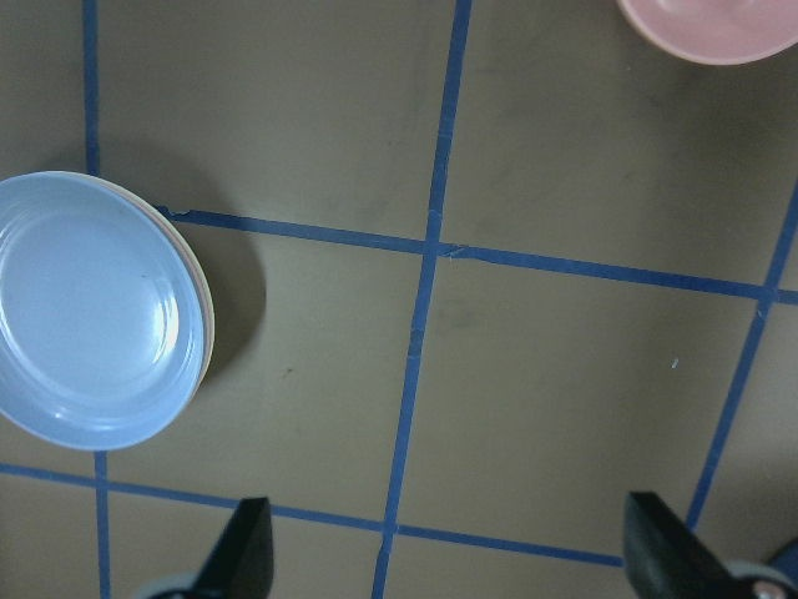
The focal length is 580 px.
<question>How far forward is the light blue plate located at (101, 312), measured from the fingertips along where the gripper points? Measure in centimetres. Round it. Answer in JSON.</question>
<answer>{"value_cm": 28}</answer>
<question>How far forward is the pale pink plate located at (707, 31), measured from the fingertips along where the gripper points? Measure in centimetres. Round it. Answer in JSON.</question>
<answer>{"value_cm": 20}</answer>
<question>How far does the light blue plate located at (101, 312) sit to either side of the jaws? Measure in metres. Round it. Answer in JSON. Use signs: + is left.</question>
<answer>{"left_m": 0.24}</answer>
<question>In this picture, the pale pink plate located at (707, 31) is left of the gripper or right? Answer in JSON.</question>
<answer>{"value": "right"}</answer>
